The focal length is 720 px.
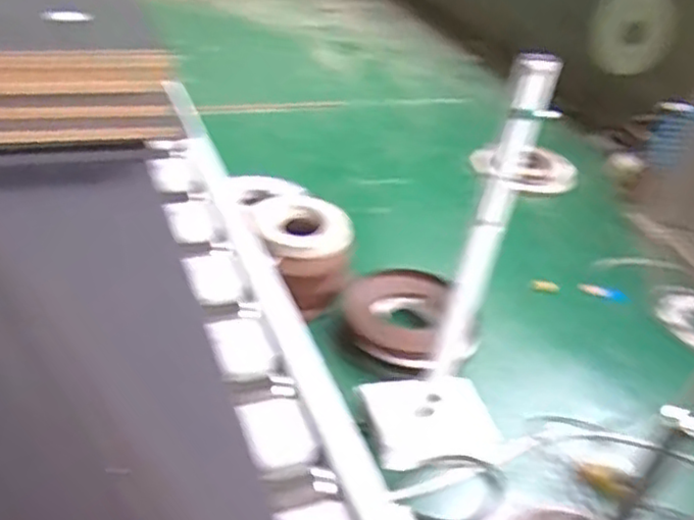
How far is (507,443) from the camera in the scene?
192.7 cm

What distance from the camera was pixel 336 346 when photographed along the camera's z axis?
81.40 inches

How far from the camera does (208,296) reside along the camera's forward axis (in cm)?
111.0

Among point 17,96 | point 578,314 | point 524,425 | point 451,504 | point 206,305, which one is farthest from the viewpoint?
point 578,314

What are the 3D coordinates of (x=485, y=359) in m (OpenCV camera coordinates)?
(0.493, 0.355, 2.564)

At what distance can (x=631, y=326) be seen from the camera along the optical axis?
245.7cm

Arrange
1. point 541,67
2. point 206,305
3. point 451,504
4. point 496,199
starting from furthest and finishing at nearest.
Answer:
point 451,504 > point 496,199 > point 541,67 > point 206,305

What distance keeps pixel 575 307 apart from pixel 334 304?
87.4 centimetres

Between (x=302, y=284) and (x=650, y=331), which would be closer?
(x=302, y=284)

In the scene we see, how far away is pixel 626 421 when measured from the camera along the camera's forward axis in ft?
7.441

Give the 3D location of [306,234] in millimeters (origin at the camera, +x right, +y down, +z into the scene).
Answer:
(-132, -85, 2348)

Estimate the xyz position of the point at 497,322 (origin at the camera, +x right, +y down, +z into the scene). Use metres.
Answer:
(0.540, 0.226, 2.584)

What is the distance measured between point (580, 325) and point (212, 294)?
1.732 m

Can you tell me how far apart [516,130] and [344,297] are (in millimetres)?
955

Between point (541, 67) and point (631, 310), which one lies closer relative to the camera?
point (541, 67)

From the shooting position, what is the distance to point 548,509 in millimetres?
1758

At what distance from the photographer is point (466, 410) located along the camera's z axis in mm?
1928

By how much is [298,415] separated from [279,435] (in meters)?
0.038

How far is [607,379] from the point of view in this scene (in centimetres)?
236.3

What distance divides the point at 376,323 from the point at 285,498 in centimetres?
144.7

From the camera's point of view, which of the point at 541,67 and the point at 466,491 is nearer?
the point at 541,67

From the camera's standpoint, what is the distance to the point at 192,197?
1359mm

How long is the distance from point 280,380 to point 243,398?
0.067m
